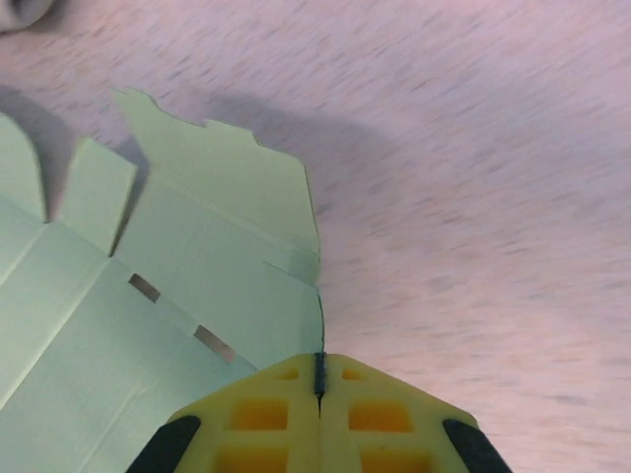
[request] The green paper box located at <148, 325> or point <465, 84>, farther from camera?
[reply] Point <465, 84>.
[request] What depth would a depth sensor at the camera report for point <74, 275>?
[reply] 18 centimeters.
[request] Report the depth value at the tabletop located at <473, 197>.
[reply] 19 centimeters.
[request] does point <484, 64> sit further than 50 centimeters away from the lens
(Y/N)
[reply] N.
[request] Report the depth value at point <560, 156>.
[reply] 19 centimeters.
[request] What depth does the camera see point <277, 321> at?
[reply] 17 centimeters.
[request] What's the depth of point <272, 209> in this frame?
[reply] 17 centimeters.
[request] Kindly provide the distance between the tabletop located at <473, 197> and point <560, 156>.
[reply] 5 centimeters.
